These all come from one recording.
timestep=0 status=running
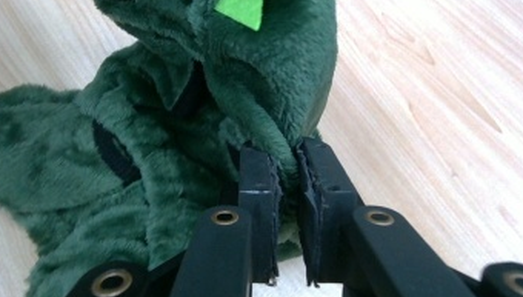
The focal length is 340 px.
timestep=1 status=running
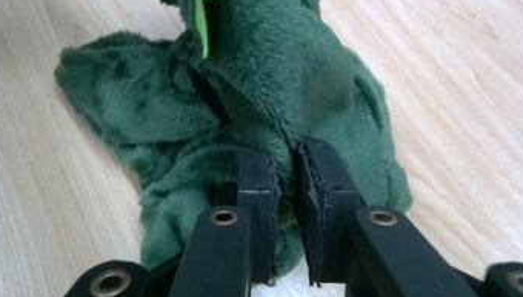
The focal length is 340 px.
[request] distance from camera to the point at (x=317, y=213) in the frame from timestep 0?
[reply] Close to 7.6 centimetres.
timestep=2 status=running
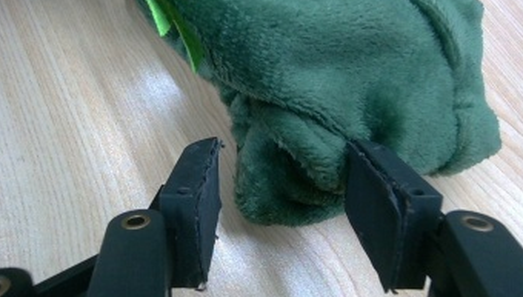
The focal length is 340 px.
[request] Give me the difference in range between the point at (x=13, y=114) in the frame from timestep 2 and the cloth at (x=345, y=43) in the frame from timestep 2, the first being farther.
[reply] Roughly 2.7 centimetres.
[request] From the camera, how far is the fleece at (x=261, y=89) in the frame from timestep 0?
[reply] The fleece at (x=261, y=89) in the frame from timestep 0 sits about 9.2 centimetres away.
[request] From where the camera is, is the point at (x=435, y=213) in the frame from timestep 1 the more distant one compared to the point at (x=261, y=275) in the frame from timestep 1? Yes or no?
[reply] Yes.
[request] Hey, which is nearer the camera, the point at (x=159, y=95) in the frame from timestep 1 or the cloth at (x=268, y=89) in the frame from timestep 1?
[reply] The cloth at (x=268, y=89) in the frame from timestep 1 is the nearer one.
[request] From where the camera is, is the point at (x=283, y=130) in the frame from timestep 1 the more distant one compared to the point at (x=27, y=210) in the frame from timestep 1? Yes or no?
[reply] No.
